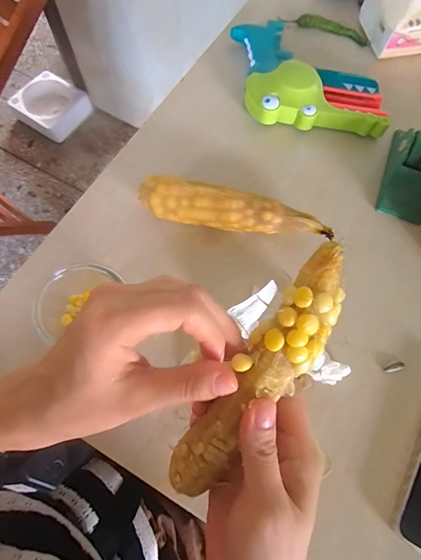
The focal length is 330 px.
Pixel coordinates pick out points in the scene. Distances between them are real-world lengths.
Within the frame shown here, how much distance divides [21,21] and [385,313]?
0.901m

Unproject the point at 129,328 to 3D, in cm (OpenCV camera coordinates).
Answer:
(-3.7, 2.2, 15.1)

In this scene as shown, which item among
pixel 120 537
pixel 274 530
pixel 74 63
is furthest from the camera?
pixel 74 63

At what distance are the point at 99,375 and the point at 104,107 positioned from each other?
1.350 m

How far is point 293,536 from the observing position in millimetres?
163

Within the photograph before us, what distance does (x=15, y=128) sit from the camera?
1.198m

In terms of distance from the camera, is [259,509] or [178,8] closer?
[259,509]

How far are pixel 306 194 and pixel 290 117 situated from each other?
10.4cm

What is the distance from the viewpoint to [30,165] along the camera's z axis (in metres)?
1.149

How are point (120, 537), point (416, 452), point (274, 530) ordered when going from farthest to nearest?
point (120, 537)
point (416, 452)
point (274, 530)

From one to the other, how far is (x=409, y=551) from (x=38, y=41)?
6.011 ft

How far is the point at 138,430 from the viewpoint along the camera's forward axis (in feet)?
0.959

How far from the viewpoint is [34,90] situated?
1.232 metres

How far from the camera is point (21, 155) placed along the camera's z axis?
1190 mm

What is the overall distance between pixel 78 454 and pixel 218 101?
0.458 metres

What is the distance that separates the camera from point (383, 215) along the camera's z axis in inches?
14.73

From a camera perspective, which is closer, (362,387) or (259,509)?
(259,509)

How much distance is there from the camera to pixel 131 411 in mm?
164

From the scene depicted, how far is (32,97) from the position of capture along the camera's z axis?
1237 millimetres

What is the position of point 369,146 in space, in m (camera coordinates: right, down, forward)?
(0.200, -0.168, 0.414)

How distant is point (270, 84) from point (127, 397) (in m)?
0.387

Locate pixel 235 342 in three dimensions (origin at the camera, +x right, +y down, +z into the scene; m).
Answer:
(0.014, 0.035, 0.183)

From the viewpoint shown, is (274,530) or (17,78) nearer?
(274,530)
